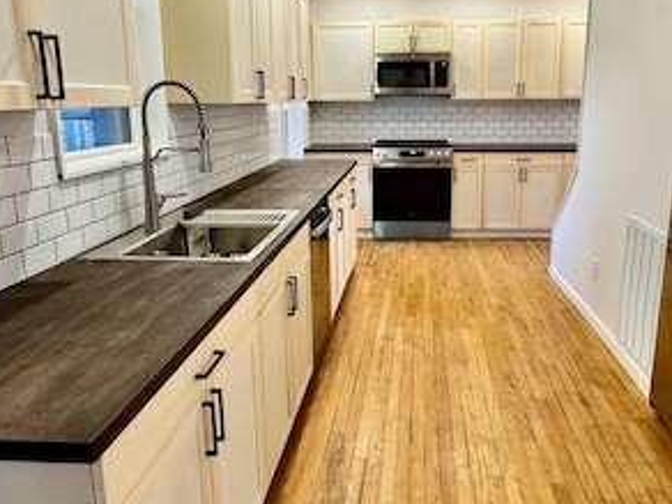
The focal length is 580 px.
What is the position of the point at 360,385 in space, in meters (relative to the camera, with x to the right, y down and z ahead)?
(0.14, 0.68, 3.03)

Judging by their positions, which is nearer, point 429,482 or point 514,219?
point 429,482

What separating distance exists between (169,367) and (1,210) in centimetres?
83

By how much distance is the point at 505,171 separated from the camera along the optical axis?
5.77 metres

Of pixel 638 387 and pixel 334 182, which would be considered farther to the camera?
pixel 334 182

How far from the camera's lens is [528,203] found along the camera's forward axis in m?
5.83

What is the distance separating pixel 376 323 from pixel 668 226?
74.9 inches

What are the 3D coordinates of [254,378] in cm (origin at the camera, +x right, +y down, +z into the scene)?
(-25, 40, 190)

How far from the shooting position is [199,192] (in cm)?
314

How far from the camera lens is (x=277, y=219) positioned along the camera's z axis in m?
2.63

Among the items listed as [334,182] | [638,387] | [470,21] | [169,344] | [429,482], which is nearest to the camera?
[169,344]

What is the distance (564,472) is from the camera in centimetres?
229

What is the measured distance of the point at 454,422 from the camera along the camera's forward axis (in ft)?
8.75

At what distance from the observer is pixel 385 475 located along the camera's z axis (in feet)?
7.63

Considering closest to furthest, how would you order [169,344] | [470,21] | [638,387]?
[169,344] → [638,387] → [470,21]

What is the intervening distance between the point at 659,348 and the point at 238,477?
1881 mm

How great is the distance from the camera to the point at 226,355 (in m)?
1.60

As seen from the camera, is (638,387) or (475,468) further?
(638,387)

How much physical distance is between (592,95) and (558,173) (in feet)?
6.95

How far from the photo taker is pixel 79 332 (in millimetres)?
1398

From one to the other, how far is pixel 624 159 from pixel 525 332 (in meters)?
1.21

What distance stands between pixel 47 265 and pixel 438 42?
483cm

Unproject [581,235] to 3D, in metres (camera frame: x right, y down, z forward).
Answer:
(1.71, -0.12, 3.92)
